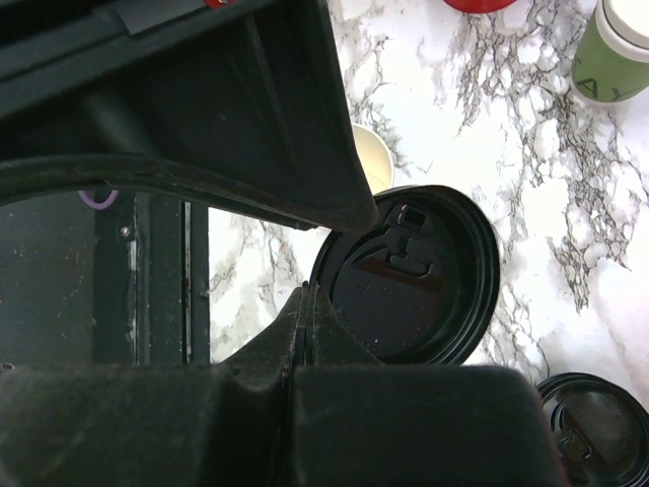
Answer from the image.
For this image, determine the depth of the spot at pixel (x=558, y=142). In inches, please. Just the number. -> 15.0
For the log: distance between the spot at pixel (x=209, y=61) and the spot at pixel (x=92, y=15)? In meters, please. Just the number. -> 0.030
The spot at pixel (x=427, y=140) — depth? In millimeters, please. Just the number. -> 412
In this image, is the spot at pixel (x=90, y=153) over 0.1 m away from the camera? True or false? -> False.
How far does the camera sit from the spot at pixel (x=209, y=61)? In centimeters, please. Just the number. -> 10.2
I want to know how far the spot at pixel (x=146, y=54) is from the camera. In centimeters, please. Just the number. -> 8.3
